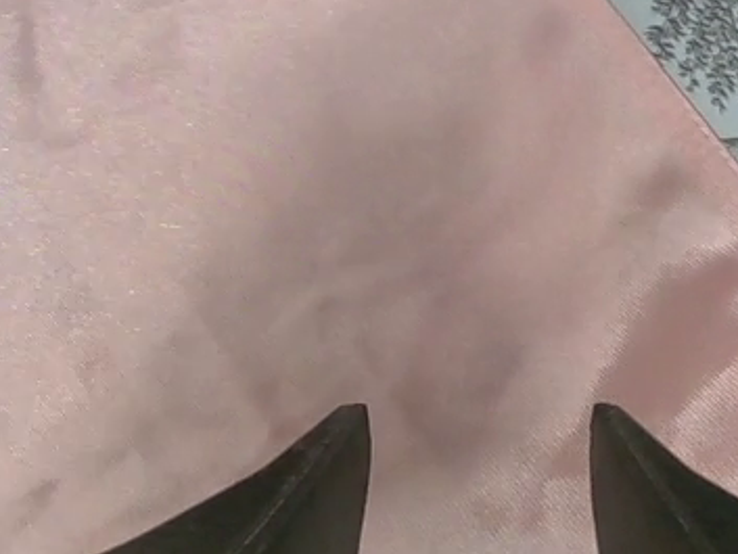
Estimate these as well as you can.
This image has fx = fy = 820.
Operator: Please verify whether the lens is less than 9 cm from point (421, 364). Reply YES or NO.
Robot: NO
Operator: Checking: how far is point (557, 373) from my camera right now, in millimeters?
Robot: 182
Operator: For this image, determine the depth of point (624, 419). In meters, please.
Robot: 0.130
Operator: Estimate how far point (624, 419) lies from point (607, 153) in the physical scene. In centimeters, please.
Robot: 6.6
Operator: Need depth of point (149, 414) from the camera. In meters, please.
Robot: 0.182
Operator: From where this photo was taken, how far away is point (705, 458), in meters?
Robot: 0.189
